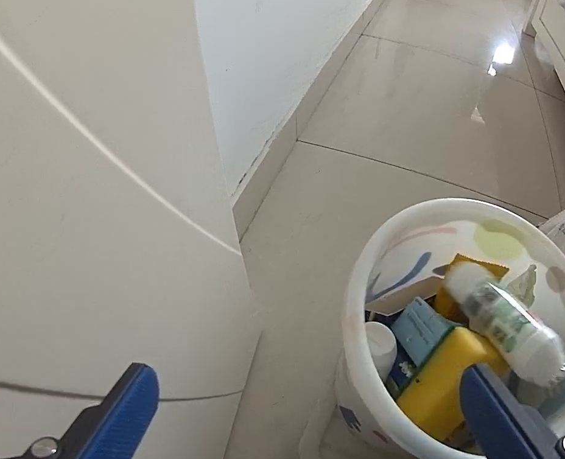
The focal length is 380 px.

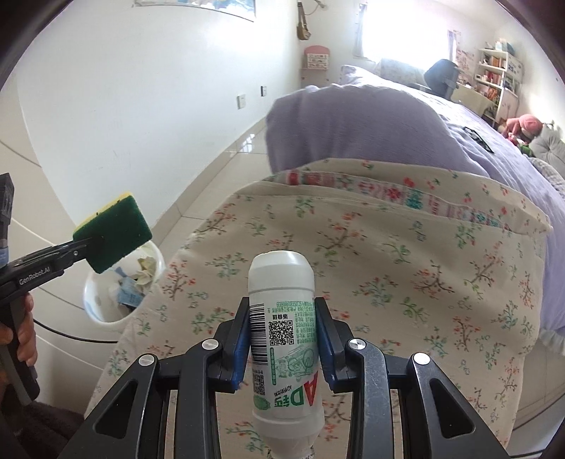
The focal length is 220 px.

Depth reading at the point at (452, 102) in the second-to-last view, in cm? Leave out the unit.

85

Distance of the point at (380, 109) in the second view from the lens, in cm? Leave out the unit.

19

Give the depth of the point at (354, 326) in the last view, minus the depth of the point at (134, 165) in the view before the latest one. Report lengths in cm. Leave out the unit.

8

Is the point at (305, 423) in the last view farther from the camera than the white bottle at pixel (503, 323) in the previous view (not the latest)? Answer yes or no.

no

